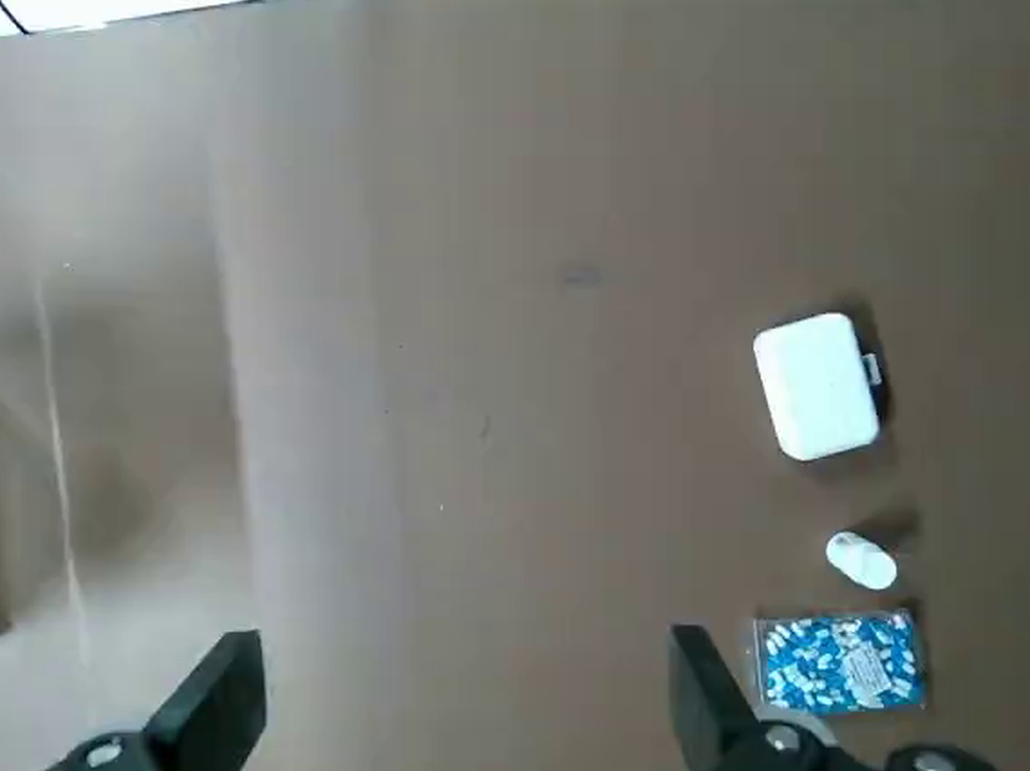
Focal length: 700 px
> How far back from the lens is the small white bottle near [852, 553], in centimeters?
54.8 cm or so.
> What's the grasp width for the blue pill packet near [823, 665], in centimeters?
8.2 cm or so.
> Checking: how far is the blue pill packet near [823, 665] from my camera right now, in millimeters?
577 mm or so.
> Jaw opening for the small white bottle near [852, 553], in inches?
It measures about 1.3 in.
